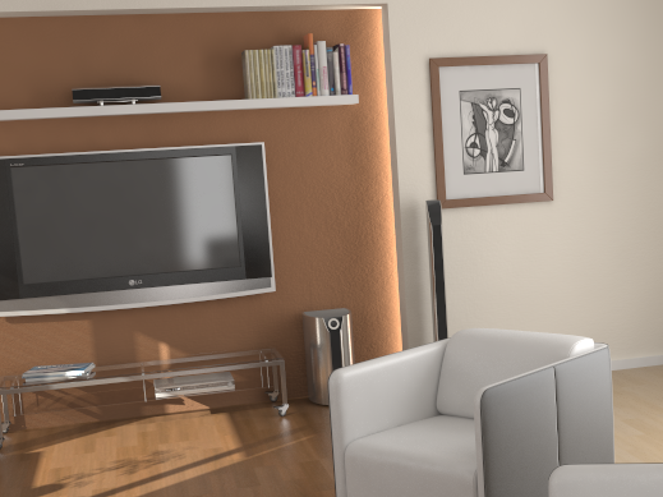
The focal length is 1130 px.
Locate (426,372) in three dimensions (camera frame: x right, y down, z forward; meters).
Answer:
(0.40, 0.52, 4.76)

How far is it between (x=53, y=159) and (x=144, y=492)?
2.15m

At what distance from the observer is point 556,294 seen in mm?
6938

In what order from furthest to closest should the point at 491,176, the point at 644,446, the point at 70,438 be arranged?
1. the point at 491,176
2. the point at 70,438
3. the point at 644,446

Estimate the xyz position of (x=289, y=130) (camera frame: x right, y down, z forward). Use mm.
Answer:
(-244, -695, 6819)

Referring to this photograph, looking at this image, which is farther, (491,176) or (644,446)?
(491,176)

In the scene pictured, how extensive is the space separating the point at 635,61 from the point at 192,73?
2683mm

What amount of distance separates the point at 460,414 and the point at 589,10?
319 centimetres

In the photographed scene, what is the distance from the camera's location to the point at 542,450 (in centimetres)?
415

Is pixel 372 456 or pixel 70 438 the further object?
pixel 70 438

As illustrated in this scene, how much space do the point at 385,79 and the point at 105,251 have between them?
1.93 meters

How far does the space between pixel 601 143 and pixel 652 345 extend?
1340 mm

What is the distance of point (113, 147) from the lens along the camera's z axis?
21.8ft

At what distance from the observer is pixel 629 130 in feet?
22.8

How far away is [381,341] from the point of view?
702 cm

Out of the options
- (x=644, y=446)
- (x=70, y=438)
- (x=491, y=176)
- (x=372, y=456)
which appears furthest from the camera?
(x=491, y=176)

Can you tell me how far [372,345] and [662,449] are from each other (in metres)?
2.24

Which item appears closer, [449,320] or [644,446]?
[644,446]

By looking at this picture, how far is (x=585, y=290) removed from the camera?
697cm

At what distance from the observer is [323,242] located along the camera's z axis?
6.91 metres

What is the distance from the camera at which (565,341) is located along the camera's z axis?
14.6 feet

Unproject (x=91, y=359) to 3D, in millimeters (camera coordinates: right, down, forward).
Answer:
(-1381, 647, 6727)

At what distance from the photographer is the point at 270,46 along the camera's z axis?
22.2 ft
